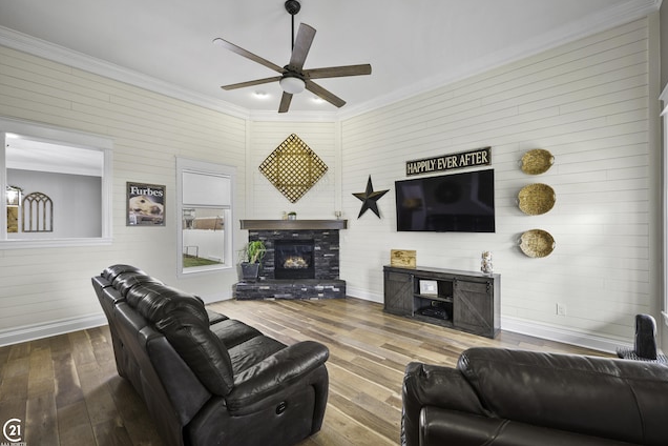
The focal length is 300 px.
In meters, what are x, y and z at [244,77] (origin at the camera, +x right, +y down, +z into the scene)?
(-1.28, -2.08, 4.24)

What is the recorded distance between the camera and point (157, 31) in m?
3.25

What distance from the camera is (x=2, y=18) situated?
3.02m

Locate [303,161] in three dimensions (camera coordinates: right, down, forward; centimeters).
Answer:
(-57, -113, 548)

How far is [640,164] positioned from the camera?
2.83 metres

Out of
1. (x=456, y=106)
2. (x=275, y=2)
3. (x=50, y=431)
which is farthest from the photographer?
(x=456, y=106)

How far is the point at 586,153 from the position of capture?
309cm

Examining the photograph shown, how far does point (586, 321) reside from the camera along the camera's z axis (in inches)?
122

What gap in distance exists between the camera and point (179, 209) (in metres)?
4.59

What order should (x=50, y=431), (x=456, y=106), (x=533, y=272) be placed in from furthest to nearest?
(x=456, y=106) > (x=533, y=272) > (x=50, y=431)

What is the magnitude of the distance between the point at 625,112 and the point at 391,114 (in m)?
2.81

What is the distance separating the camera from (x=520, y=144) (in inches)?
138

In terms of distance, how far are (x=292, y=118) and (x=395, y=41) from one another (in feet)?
8.24

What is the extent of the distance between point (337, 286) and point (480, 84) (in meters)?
3.69

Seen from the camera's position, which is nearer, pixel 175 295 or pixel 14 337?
pixel 175 295

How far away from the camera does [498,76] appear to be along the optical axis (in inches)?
145

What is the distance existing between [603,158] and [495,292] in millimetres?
1757

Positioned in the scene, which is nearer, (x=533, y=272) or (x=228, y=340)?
(x=228, y=340)

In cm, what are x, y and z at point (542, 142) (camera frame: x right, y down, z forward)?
(237, -91, 335)

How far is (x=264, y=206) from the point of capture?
550 centimetres

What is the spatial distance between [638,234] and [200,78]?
551 centimetres

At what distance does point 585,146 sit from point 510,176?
0.73m
